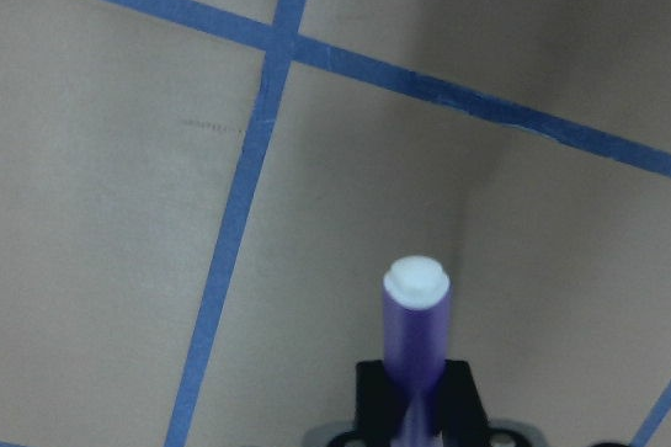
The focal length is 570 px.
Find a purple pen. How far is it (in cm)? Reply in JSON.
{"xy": [415, 281], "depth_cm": 13.1}
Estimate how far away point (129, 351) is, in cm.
27.0
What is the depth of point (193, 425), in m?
0.290
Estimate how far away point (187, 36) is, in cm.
21.5
